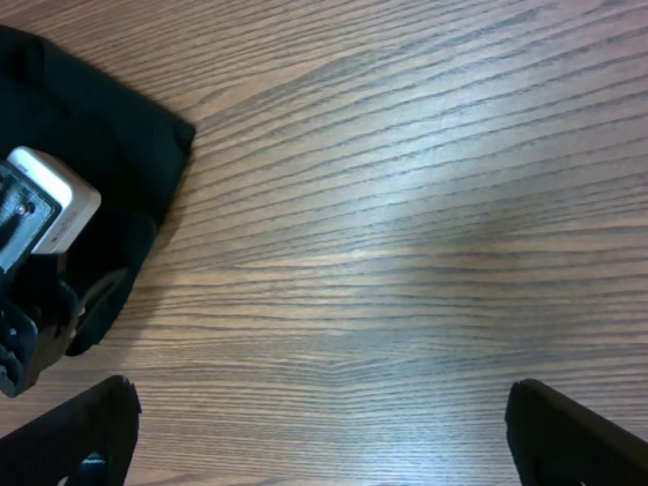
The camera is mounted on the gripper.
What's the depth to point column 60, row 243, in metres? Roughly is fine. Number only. 0.24
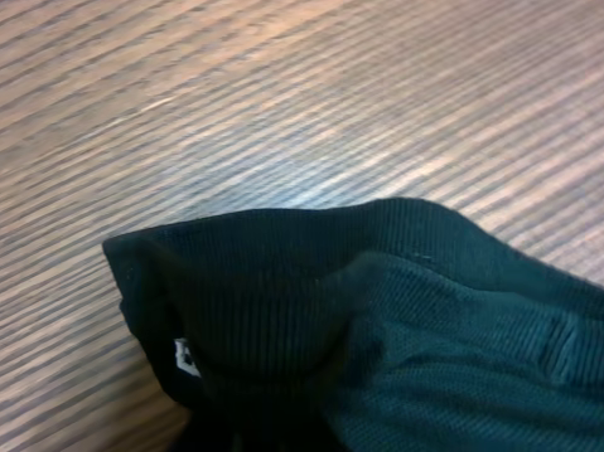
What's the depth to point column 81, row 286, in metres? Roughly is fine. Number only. 0.10
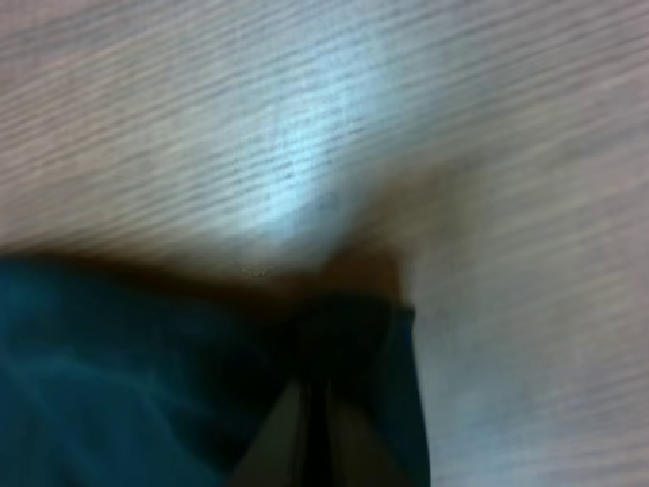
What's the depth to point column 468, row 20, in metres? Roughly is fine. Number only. 0.15
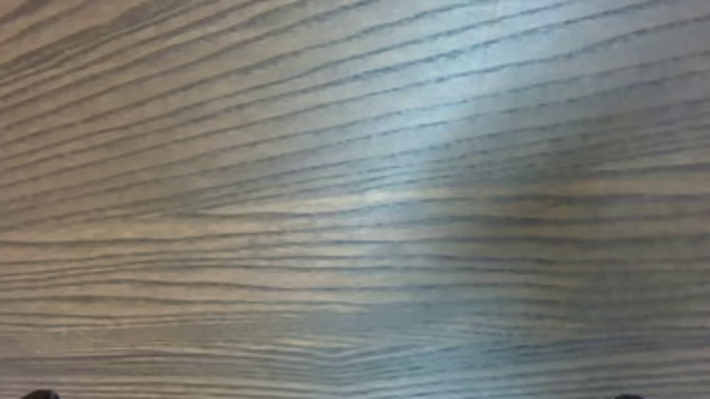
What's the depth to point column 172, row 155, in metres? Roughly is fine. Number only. 0.30
